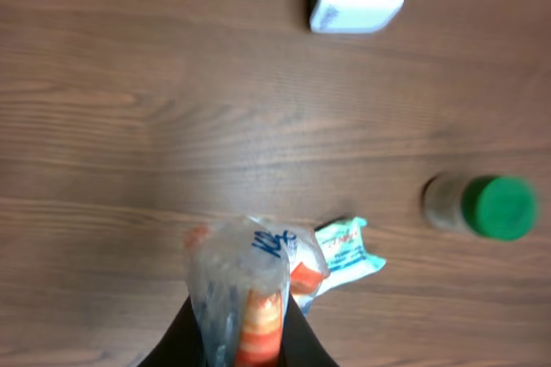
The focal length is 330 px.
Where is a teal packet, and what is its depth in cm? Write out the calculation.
Position in the image: (353, 264)
Edges: (329, 225), (352, 280)
Size in the image = √((352 - 329)² + (280 - 225)²) = 60 px
True size ≈ 6.8 cm
Depth = focal length × true size / size in the image = 330 × 6.8 / 60 = 37.4 cm
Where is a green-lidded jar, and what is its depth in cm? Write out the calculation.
Position in the image: (482, 205)
Edges: (479, 234), (481, 175)
Size in the image = √((481 - 479)² + (234 - 175)²) = 59 px
True size ≈ 6.1 cm
Depth = focal length × true size / size in the image = 330 × 6.1 / 59 = 34.1 cm
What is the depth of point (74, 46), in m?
0.349
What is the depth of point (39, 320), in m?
0.352
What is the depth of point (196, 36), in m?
0.365
